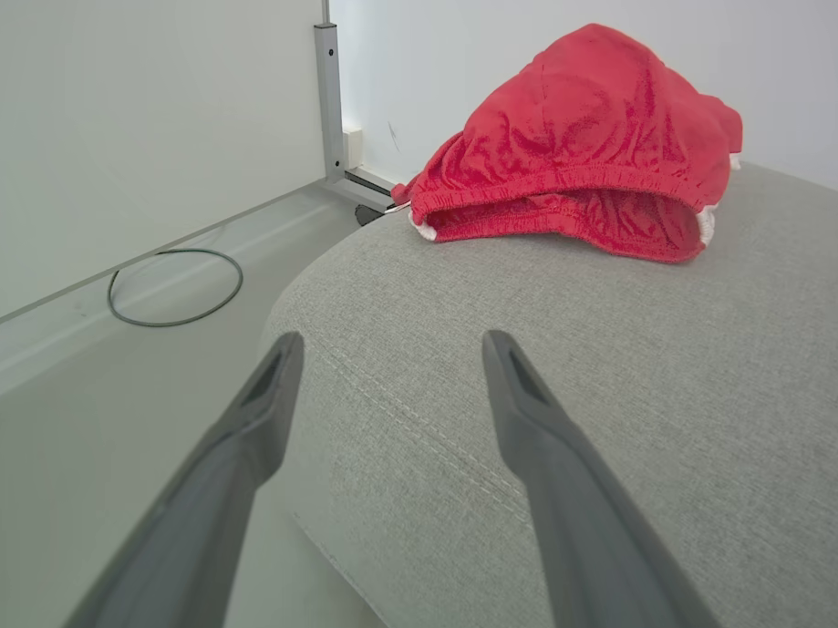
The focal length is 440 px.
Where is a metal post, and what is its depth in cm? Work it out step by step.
Location: (325, 29)
Endpoints: (325, 23), (334, 182)
Span in the image = √((334 - 325)² + (182 - 23)²) = 159 px
True span ≈ 29.8 cm
Depth = focal length · true span / span in the image = 440 · 29.8 / 159 = 82.5 cm
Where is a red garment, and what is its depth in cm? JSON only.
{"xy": [588, 152], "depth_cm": 28.9}
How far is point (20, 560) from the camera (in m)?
0.441
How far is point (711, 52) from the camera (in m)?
0.548
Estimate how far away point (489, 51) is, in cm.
73.6
